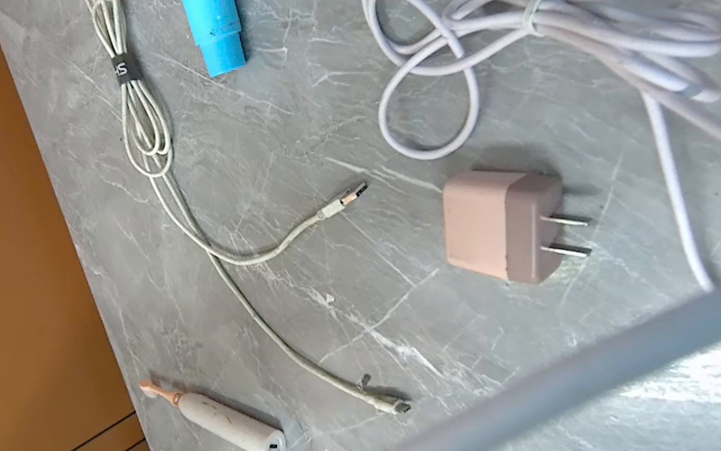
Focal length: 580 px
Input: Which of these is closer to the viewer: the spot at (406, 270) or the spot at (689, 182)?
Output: the spot at (689, 182)
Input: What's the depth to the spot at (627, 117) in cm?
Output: 25.0 cm
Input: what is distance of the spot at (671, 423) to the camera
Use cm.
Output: 27.8 cm
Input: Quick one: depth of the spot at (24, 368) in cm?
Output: 63.1 cm
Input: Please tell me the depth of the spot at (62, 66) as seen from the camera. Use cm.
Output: 53.3 cm
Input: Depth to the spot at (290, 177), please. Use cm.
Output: 38.0 cm
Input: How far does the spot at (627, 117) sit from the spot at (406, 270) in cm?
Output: 13.8 cm
